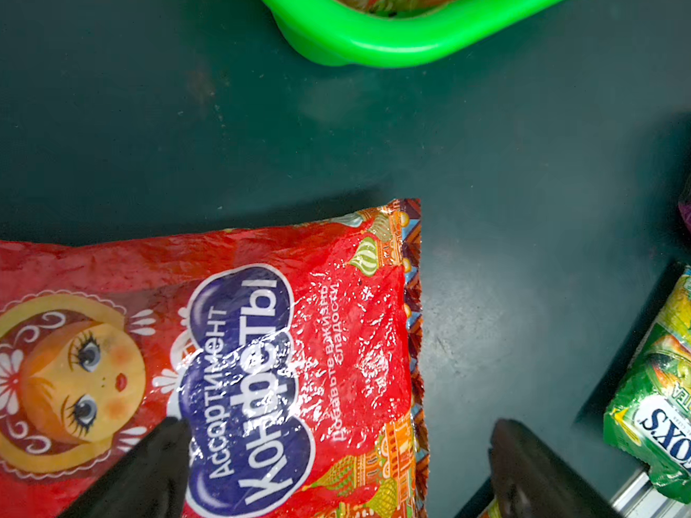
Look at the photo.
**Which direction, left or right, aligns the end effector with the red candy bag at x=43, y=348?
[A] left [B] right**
[A]

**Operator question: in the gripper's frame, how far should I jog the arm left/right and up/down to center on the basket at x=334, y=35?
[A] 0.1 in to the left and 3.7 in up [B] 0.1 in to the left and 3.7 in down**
[A]

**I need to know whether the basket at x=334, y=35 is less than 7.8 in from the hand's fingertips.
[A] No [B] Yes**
[B]

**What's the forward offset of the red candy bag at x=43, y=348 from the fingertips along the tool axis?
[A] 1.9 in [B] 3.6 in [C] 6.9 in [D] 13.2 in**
[A]

